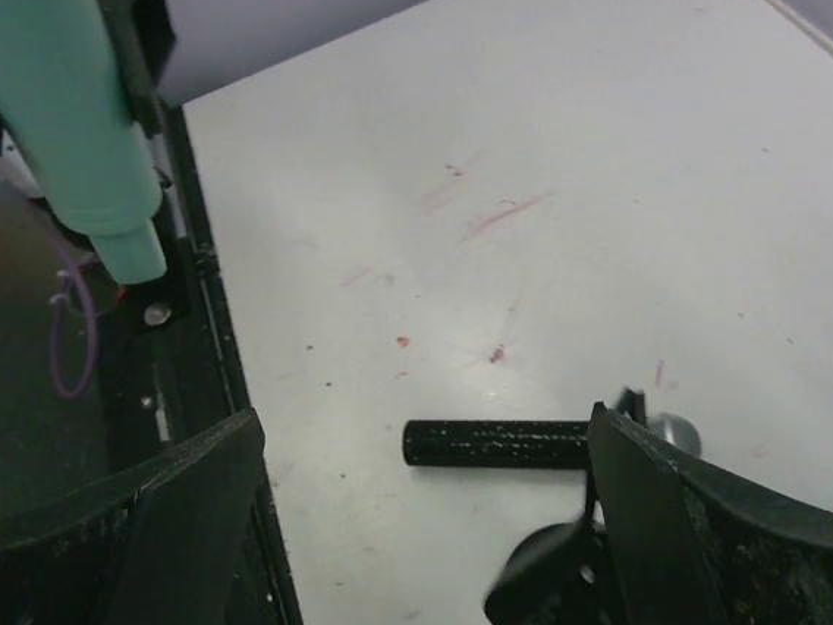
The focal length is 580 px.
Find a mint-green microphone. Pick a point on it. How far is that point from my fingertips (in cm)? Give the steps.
Where the fingertips would meet: pixel (424, 425), depth ≈ 14.9 cm
Mint-green microphone: pixel (44, 56), depth ≈ 13.7 cm
Ahead = object depth - fingertip depth = 13.7 - 14.9 = -1.2 cm
Right of the fingertips ≈ -9.1 cm
Down from the fingertips ≈ -9.0 cm
Straight-line distance = √(ahead² + right² + down²) = √((-1.2)² + (-9.1)² + (-9.0)²) = 12.9 cm
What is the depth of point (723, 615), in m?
0.079
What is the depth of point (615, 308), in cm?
53.0
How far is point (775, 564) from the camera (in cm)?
6.6
